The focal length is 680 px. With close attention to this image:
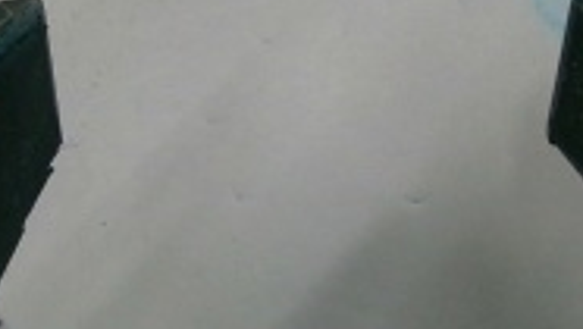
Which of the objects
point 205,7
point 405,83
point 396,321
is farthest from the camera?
point 205,7

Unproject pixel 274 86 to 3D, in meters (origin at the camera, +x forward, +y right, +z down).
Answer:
(0.154, -0.004, -0.018)

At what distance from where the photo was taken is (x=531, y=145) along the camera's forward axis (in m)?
0.13

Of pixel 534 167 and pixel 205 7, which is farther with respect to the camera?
pixel 205 7

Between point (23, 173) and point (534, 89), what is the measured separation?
0.312 ft

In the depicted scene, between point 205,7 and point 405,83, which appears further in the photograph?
point 205,7

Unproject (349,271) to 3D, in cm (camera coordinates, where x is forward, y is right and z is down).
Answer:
(12.9, 1.1, 1.9)

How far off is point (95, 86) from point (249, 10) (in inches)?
1.72

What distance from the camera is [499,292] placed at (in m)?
0.12

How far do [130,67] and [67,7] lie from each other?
0.118 ft

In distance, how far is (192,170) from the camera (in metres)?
0.15

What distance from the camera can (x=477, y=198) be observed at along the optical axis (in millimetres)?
128

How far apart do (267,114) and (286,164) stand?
0.046 feet

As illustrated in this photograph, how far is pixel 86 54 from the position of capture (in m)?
0.18

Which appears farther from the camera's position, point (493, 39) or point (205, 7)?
point (205, 7)

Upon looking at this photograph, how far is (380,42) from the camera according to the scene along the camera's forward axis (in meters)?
0.15

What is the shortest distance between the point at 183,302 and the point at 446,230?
0.05 m

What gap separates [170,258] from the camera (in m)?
0.14

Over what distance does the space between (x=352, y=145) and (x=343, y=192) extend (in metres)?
0.01

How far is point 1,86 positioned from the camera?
0.09 metres

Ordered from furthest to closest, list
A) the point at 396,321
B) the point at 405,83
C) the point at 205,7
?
1. the point at 205,7
2. the point at 405,83
3. the point at 396,321

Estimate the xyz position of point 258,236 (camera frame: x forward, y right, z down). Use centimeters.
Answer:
(13.9, -0.7, 1.4)

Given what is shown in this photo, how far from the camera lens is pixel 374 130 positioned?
0.463 ft
